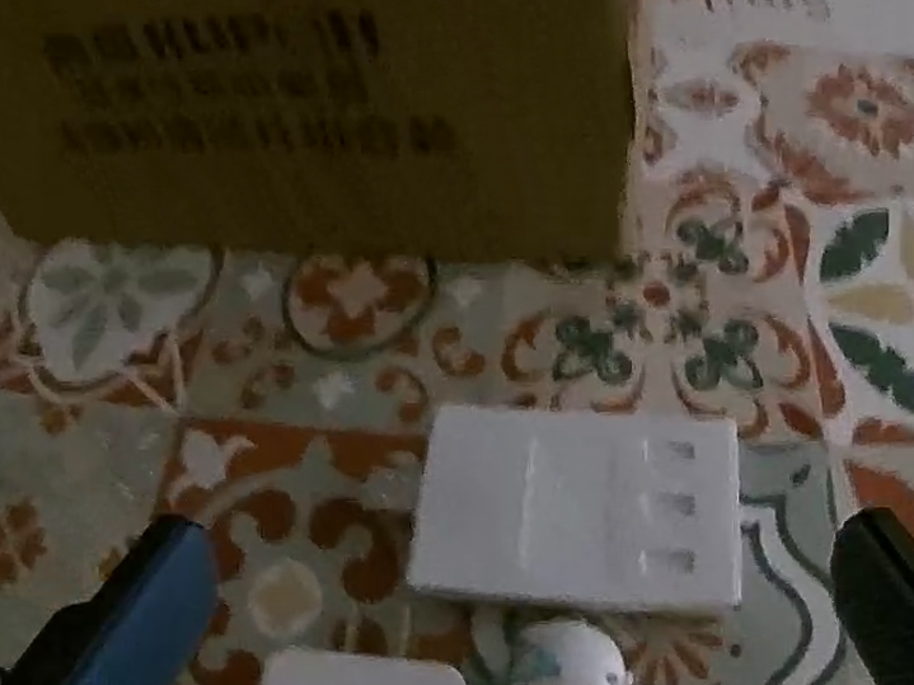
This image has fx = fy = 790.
**Longest visible extent of the white square block near x=540, y=503, in centimetres?**
about 7.4 centimetres

